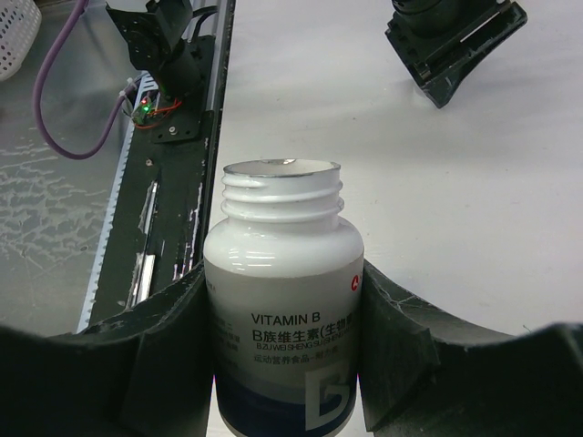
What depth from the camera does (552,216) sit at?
0.33 meters

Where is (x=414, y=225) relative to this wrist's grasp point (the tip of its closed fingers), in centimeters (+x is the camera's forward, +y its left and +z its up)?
(20.9, -12.6, 1.1)

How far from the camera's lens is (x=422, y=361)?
0.206 ft

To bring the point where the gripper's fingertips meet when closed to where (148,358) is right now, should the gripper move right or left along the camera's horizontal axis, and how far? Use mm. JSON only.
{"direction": "left", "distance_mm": 25}

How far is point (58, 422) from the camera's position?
47mm

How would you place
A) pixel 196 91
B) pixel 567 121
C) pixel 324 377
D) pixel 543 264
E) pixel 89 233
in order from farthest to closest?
pixel 196 91 > pixel 89 233 > pixel 567 121 > pixel 543 264 > pixel 324 377

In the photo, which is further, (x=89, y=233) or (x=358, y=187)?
(x=89, y=233)

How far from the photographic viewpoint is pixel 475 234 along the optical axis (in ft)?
1.12

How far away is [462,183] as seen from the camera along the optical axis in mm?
367

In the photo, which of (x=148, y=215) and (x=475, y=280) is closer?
(x=475, y=280)

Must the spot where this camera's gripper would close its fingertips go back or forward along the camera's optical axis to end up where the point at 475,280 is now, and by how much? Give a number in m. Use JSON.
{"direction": "forward", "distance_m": 0.175}

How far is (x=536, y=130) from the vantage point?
375 millimetres

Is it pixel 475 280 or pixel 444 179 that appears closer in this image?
pixel 475 280

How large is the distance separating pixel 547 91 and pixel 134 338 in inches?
19.03

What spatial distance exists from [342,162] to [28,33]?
617 mm

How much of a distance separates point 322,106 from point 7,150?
47.9cm

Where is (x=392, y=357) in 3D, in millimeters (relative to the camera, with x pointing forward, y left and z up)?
(82, -23, -32)

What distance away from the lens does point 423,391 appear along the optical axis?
0.06 meters

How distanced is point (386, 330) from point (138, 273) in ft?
1.21

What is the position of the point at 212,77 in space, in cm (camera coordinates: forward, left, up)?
(50.5, 11.2, 20.3)

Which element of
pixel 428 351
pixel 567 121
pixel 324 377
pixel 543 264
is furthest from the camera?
pixel 567 121

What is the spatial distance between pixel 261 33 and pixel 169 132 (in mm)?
214

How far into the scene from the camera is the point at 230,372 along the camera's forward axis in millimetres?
105

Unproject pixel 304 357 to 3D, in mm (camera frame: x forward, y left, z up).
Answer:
(98, -4, -38)

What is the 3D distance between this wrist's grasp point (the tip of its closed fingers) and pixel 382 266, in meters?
0.22

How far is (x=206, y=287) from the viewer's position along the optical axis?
0.358 feet
